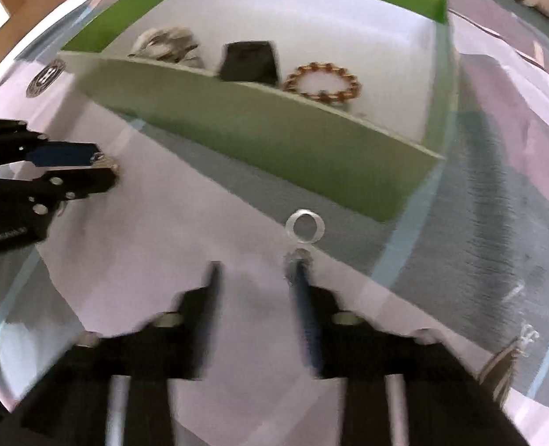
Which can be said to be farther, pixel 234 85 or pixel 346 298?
pixel 346 298

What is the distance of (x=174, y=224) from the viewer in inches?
6.25

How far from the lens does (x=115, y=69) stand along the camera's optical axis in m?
0.13

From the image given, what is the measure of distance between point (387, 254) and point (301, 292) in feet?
0.23

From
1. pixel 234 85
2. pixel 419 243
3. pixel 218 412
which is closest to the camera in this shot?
pixel 234 85

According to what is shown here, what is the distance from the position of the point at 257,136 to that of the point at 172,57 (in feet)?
0.34

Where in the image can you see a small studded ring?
[298, 254]

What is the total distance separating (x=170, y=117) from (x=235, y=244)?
0.304 feet

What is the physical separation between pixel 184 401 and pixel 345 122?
0.16m

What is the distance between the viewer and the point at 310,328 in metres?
0.09

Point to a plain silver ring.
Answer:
[305, 226]

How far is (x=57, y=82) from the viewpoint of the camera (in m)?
0.23

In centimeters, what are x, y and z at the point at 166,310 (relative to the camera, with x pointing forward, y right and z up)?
(14.2, -6.1, -5.2)

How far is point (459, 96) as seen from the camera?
0.17 m

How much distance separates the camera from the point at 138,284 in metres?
0.15

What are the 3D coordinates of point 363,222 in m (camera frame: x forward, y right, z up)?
(0.152, 0.052, 0.000)

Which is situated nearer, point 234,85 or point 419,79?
point 234,85

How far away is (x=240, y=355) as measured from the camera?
5.25 inches

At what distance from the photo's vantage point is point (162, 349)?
6.8 centimetres
